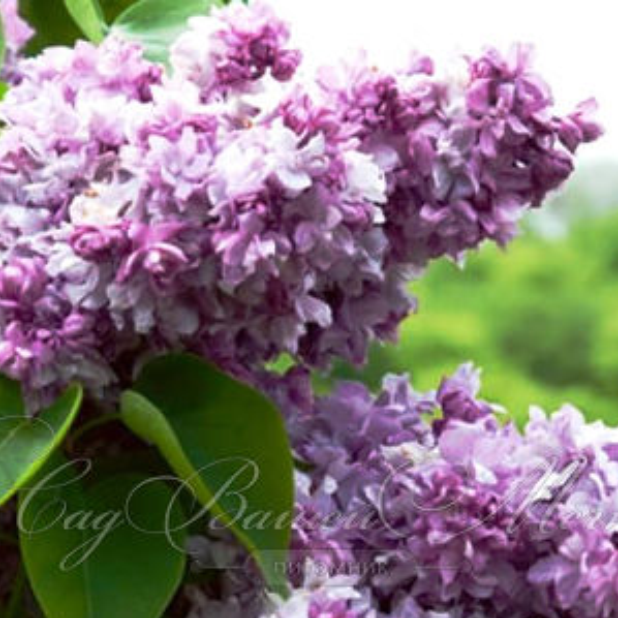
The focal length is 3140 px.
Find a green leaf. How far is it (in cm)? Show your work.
Pixel: (220, 449)
Edges: (156, 360), (286, 585)
Size in the image = sqrt((286 - 156)^2 + (585 - 360)^2) = 260 px
Real size ≈ 6.8 cm
Depth = focal length * real size / size in the image = 3140 * 6.8 / 260 = 82.1 cm
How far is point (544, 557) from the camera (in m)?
0.86
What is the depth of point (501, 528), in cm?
84.8
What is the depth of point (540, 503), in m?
0.85
